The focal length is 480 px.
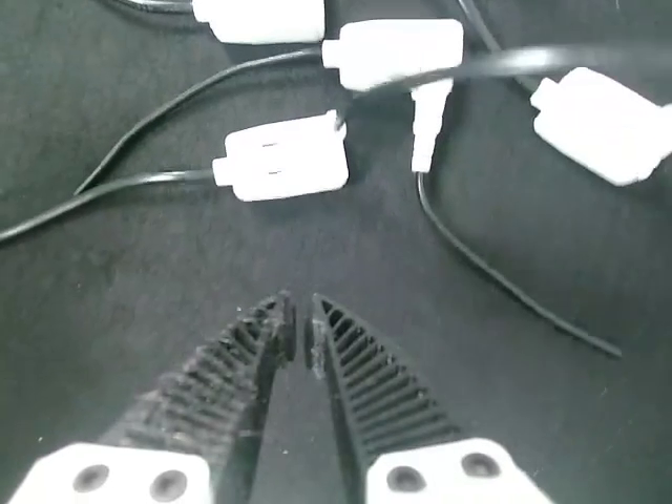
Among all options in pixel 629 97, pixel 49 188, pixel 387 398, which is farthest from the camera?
pixel 49 188

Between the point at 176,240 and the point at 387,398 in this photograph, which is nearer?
the point at 387,398

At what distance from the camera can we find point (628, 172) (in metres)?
0.204

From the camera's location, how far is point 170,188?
21.8 centimetres

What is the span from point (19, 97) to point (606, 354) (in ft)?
0.954

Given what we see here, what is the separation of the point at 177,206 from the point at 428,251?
0.116 meters

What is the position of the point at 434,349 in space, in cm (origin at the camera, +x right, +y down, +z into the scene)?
(4.7, 4.7, 21.6)

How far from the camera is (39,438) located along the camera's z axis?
0.721 feet

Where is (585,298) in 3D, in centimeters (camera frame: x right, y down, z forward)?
(11.5, 2.4, 21.5)

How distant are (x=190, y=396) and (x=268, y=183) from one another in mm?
123

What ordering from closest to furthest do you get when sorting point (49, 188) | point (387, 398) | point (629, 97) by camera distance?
1. point (387, 398)
2. point (629, 97)
3. point (49, 188)

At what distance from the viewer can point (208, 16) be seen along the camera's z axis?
0.205 meters

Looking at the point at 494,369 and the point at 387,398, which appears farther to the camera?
the point at 494,369

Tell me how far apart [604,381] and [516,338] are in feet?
0.144

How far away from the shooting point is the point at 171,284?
21.8 centimetres

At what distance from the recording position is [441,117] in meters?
0.205

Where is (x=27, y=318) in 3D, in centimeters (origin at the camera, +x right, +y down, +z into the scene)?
(-13.8, 3.4, 21.9)

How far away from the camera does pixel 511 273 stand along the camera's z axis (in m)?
0.216

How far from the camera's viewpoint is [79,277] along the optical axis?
0.219 meters

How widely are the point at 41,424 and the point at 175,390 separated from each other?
0.565ft

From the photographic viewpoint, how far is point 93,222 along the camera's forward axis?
0.718ft

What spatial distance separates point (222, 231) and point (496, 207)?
0.409 feet

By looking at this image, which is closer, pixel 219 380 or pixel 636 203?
pixel 219 380
